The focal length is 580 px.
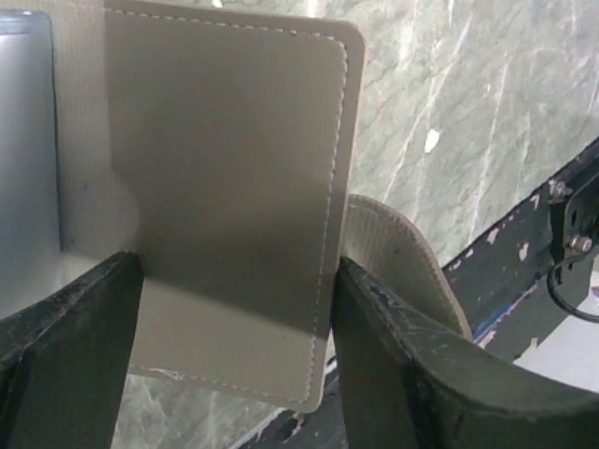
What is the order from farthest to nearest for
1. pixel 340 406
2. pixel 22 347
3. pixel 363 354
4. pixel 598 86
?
1. pixel 598 86
2. pixel 340 406
3. pixel 363 354
4. pixel 22 347

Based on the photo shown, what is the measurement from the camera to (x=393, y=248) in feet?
0.45

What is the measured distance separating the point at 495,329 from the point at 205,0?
266mm

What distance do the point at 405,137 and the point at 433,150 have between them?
0.075 ft

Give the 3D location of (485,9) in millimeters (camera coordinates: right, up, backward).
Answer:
(81, 94, -254)

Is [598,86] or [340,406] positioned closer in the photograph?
[340,406]

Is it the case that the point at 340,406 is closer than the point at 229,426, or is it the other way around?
the point at 229,426

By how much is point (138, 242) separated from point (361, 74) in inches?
2.65

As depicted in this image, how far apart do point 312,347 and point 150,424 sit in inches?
3.71

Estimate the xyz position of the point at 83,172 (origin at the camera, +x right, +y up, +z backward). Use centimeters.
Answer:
(-5.2, 1.2, -13.5)

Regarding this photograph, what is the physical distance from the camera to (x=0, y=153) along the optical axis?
0.393 feet

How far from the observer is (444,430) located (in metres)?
0.07

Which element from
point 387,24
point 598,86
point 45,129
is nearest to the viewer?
point 45,129

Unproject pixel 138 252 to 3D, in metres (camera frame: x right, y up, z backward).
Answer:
(-0.040, -0.007, -0.142)

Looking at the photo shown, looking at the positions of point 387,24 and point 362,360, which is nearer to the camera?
point 362,360

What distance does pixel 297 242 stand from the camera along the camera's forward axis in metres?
0.13

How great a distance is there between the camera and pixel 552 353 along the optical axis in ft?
1.41

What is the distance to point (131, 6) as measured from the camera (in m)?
0.12

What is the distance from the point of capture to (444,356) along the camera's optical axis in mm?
84

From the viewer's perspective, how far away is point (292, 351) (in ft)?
0.48

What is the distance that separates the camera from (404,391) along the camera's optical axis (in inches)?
3.17

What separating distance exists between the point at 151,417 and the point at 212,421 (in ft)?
0.10

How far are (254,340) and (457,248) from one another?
183mm
